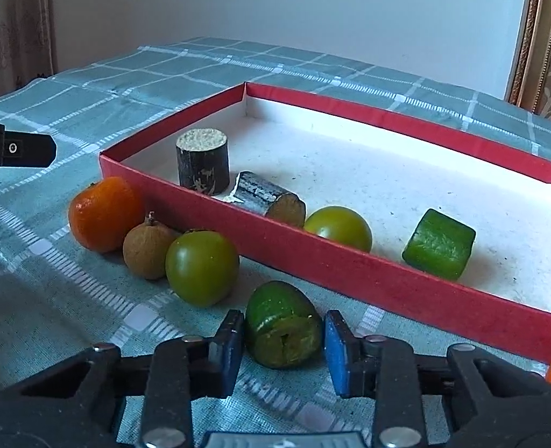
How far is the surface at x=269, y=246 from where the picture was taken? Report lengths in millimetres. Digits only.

193

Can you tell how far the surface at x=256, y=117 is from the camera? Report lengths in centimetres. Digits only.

36.5

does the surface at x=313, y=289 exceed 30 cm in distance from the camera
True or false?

false

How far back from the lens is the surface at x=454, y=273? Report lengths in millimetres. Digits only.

185

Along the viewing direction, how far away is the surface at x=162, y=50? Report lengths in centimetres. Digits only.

61.6

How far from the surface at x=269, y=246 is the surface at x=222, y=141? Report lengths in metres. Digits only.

0.085

